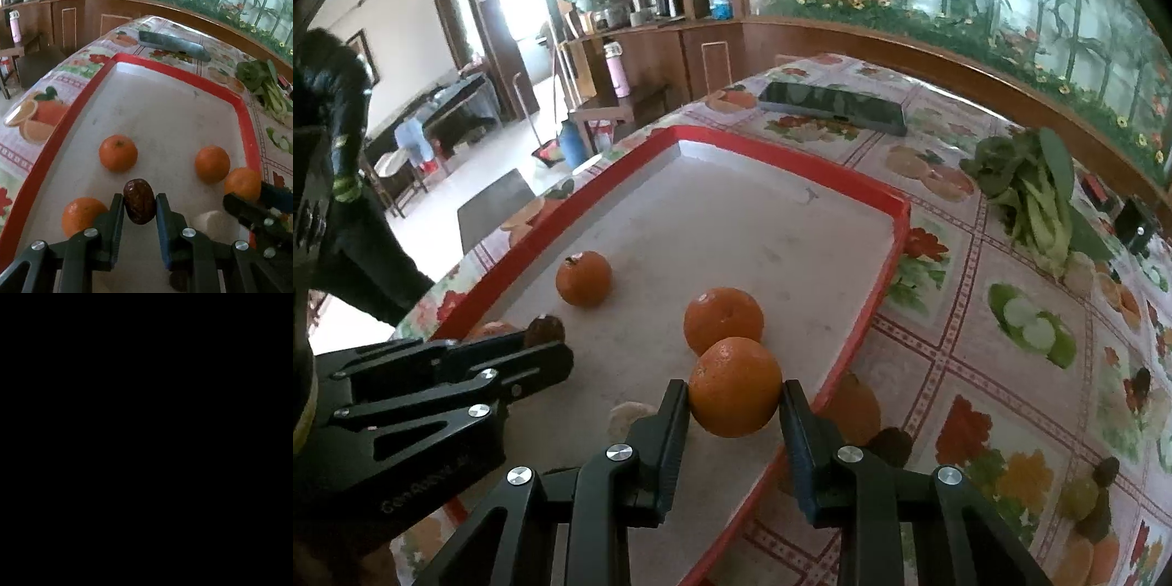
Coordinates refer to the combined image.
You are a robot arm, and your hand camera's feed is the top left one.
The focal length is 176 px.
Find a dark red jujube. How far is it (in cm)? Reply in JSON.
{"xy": [139, 204], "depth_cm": 11.1}
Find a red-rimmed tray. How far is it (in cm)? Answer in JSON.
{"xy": [246, 116], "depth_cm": 20.4}
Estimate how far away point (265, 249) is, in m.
0.070
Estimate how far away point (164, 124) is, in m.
0.197
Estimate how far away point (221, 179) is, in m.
0.155
